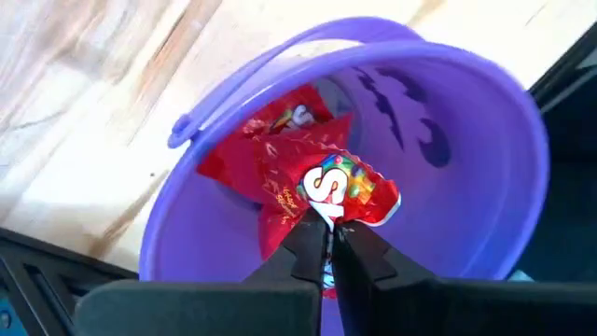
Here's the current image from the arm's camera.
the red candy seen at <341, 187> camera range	3.9 inches
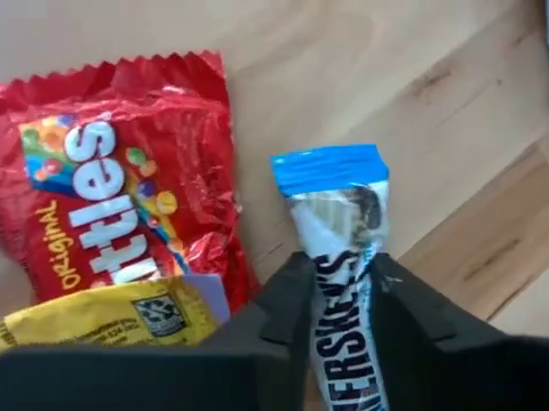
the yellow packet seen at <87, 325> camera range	3.4 inches
